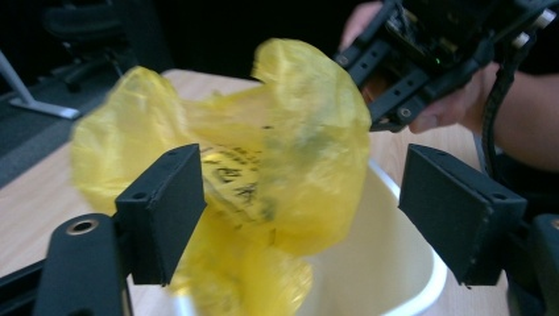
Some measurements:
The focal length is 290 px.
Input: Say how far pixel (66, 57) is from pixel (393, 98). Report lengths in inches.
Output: Approximately 97.3 inches.
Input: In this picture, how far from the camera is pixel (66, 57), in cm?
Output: Roughly 197.7 centimeters from the viewpoint.
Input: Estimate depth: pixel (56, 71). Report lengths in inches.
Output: I'd say 76.2 inches.
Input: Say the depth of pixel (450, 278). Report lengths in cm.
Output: Around 28.3 centimeters.
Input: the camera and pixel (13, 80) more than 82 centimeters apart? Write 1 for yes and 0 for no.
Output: 1
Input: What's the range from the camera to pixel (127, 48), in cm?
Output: Approximately 187.0 centimeters.
